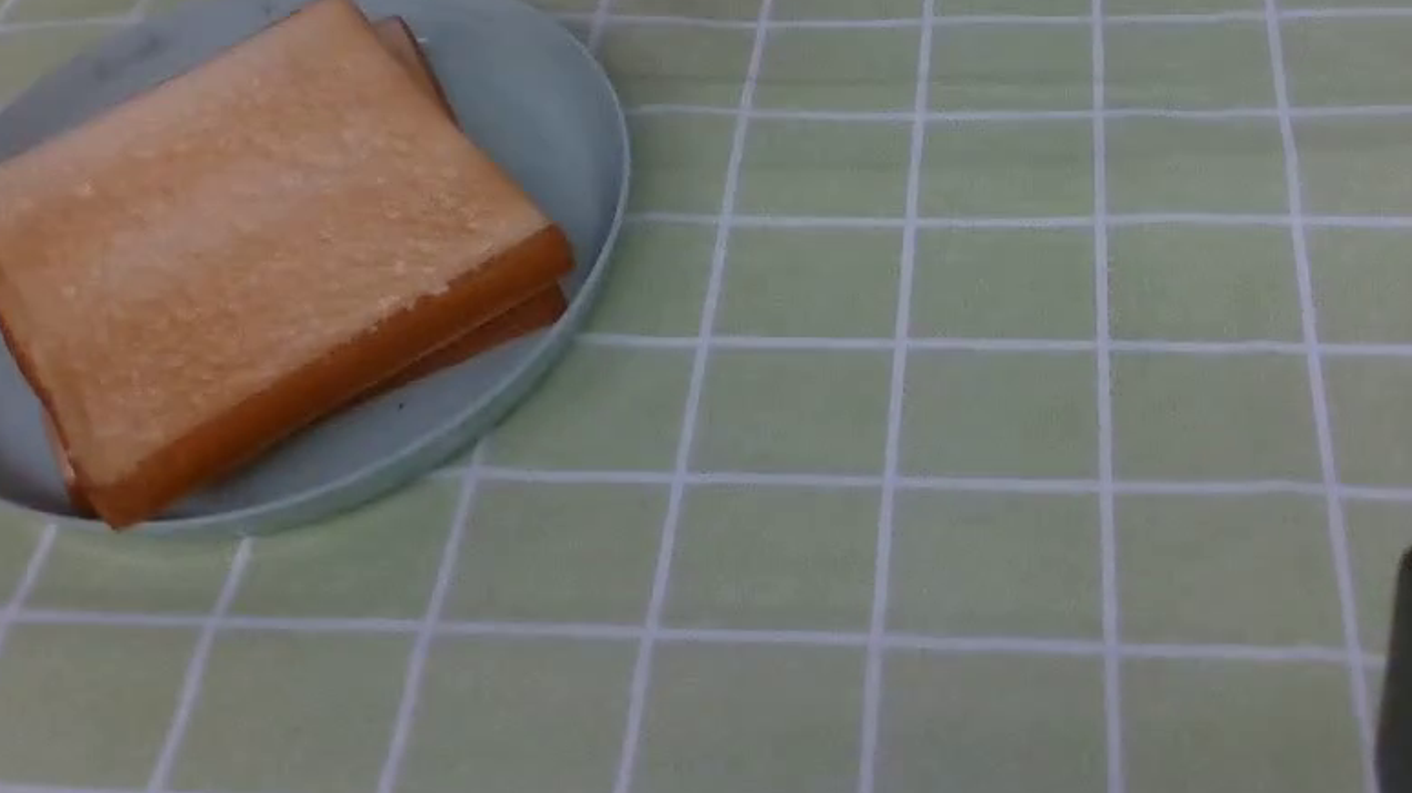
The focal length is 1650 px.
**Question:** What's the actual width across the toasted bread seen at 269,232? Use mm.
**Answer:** Around 110 mm, I'd say.

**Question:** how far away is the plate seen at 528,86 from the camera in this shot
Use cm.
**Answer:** The depth is 45.2 cm.

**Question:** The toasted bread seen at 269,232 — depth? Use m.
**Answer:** Approximately 0.389 m.

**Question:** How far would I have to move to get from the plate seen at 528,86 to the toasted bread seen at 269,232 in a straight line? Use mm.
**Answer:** It's about 90 mm.

